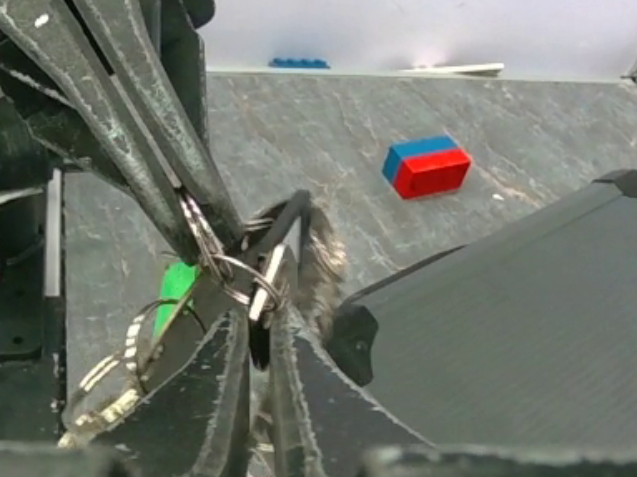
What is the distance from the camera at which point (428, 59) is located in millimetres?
870

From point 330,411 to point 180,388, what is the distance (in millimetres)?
22

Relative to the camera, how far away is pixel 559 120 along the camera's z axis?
78.3 cm

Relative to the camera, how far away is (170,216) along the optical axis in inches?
5.37

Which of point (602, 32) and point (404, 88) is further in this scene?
point (602, 32)

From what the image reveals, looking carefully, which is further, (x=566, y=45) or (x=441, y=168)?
(x=566, y=45)

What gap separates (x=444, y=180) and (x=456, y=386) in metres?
0.300

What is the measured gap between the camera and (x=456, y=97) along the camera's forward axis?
0.773m

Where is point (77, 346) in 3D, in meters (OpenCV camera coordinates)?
(-0.160, 0.072, 0.465)

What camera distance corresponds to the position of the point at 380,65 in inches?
33.91

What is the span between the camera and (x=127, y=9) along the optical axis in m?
0.135

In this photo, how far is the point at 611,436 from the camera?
382mm

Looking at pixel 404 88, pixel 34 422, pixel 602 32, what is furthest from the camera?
pixel 602 32

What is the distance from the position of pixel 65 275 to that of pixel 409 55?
0.519 m

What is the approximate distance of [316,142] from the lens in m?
0.669

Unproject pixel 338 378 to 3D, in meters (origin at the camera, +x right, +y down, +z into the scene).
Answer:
(0.003, 0.020, 0.104)

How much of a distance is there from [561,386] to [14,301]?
342 millimetres

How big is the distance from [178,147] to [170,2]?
0.065m

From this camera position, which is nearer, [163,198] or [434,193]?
[163,198]

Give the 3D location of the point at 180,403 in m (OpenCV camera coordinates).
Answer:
(-0.018, 0.021, 0.092)

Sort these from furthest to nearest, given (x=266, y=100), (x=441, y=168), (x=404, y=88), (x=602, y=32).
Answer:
(x=602, y=32)
(x=404, y=88)
(x=266, y=100)
(x=441, y=168)

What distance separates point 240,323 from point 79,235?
1.418 feet

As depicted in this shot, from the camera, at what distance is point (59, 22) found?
0.436ft
